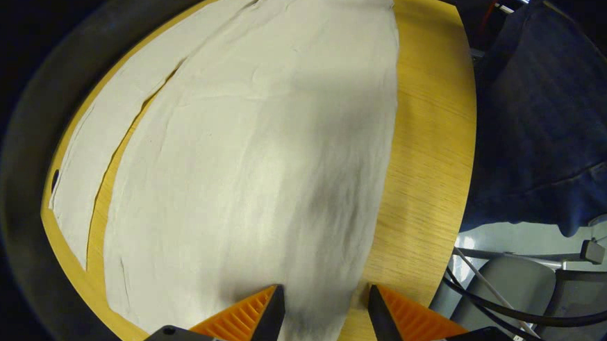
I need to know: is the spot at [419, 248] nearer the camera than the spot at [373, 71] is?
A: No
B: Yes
B: Yes
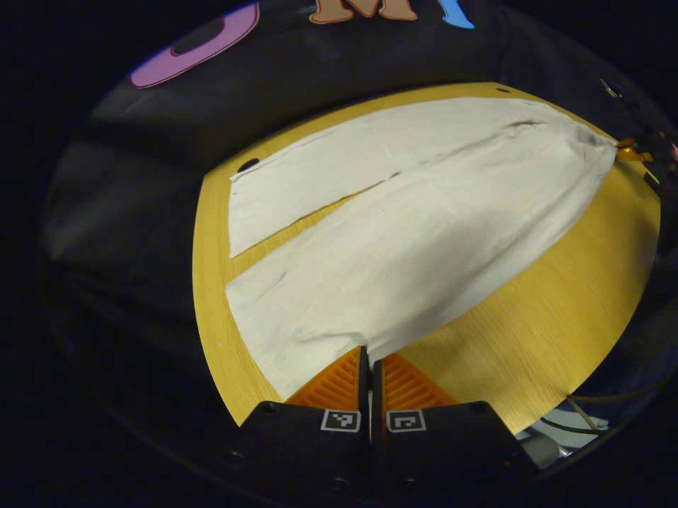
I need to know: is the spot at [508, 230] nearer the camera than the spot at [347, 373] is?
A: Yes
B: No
B: No
